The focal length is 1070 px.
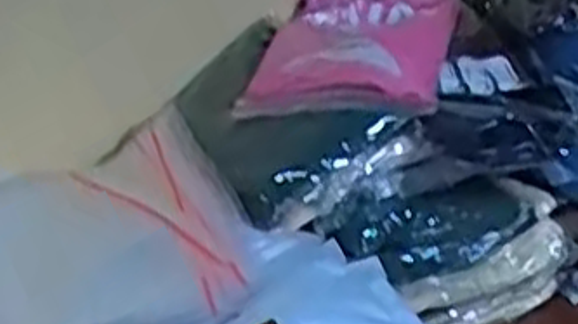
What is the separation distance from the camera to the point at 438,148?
1.003 m

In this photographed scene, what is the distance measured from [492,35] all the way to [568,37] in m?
0.085

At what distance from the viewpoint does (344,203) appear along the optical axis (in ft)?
3.255

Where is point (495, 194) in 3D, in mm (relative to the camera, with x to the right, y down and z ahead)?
(205, 33, 1051)

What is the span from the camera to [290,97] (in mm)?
1035

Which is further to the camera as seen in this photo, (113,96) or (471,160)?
(113,96)

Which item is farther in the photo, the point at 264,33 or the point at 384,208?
the point at 264,33

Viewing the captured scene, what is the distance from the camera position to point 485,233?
1.042 m

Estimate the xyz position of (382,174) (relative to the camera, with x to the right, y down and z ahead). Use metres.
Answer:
(0.087, 0.011, 0.995)

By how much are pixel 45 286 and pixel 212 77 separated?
11.13 inches

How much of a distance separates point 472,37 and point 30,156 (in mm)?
471

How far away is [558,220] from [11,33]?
0.599 metres

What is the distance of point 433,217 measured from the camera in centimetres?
102.1

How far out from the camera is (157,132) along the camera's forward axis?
3.663ft

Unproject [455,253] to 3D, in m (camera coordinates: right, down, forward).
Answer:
(0.162, 0.089, 1.029)

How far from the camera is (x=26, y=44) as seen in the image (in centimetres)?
82.9

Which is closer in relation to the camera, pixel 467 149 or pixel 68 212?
pixel 467 149

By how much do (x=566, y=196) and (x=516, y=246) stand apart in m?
0.075

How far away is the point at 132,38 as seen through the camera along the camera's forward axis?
1.043 metres

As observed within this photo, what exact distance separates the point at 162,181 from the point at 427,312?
28.7 cm

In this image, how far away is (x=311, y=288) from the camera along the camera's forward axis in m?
0.911
